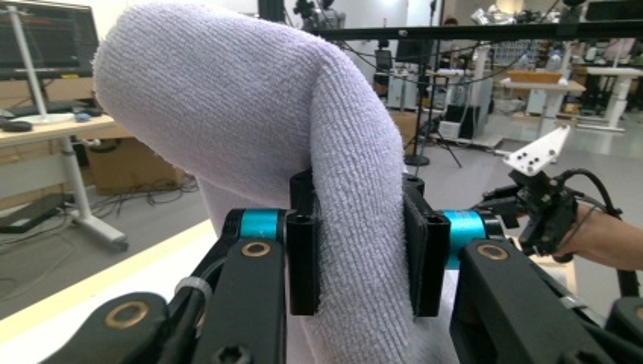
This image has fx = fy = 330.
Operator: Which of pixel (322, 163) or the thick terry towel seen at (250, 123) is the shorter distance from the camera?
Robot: Pixel (322, 163)
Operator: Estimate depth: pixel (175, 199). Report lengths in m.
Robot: 2.146 meters
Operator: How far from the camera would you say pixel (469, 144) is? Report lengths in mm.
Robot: 3320 millimeters
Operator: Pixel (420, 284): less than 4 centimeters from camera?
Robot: No
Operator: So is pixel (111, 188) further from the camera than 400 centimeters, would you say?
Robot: No
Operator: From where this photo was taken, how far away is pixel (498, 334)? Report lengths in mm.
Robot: 56 millimeters
